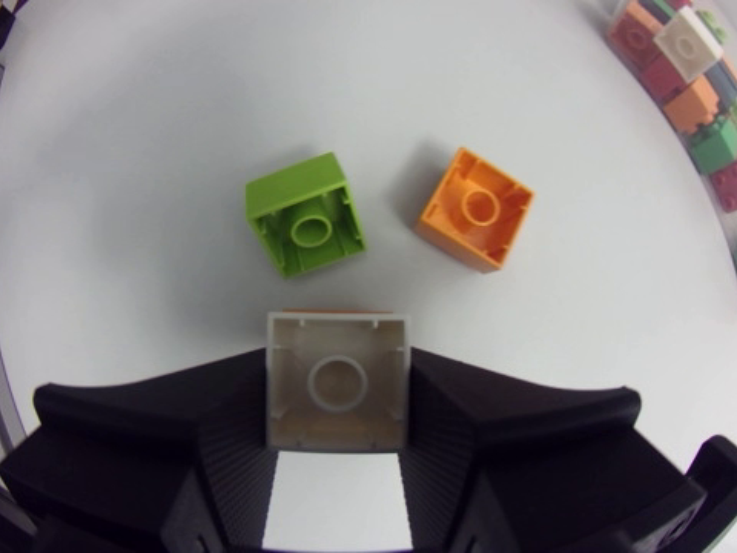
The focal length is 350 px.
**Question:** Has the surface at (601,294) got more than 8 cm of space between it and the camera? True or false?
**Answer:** true

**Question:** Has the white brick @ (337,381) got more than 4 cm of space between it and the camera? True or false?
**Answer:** true

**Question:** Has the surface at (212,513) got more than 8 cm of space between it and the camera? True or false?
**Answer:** false

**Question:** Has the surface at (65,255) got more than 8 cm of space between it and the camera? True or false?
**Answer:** true

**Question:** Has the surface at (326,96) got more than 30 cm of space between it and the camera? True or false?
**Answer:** false

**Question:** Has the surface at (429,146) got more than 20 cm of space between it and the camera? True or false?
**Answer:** false

